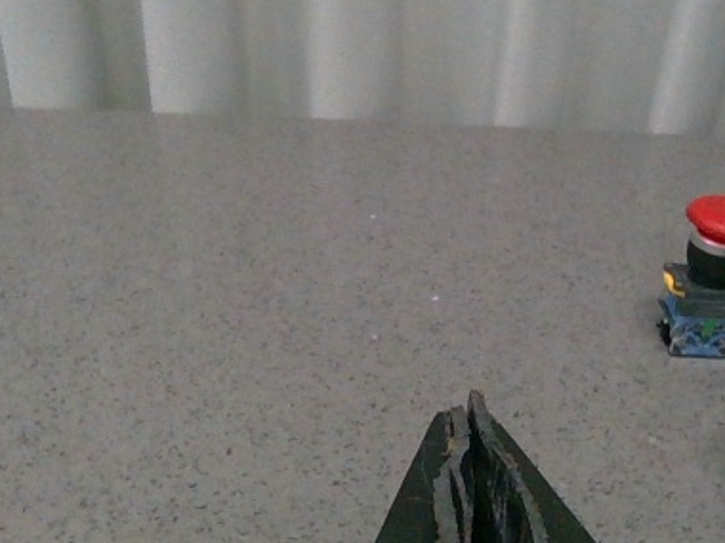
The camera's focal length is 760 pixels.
Operator: How far off is the spot at pixel 23,6 from whoever took this picture? Reply in plain English.
Robot: Maybe 64.4cm.
Operator: How far off is the spot at pixel 193,239 from whoever took this picture? Reply in plain English.
Robot: Maybe 48.1cm.
Operator: How far off is the spot at pixel 584,220 from whoever took this picture? Reply in plain English.
Robot: Maybe 51.4cm.
Operator: How far off is the spot at pixel 153,294 from whoever took this picture? Reply in plain English.
Robot: Maybe 42.4cm.
Operator: How far off is the spot at pixel 416,345 from whoever took this picture? Reply in plain English.
Robot: Maybe 38.5cm.
Operator: How far off is the spot at pixel 323,221 from whoever took this picture? Reply in plain English.
Robot: Maybe 50.6cm.
Operator: I need the actual distance from the spot at pixel 584,220 to the spot at pixel 193,239, not the on-screen one. Reply in plain English.
Robot: They're about 26.0cm apart.
Operator: What is the depth value of the spot at pixel 37,429? Reply in plain English.
Robot: The spot at pixel 37,429 sits about 32.8cm away.
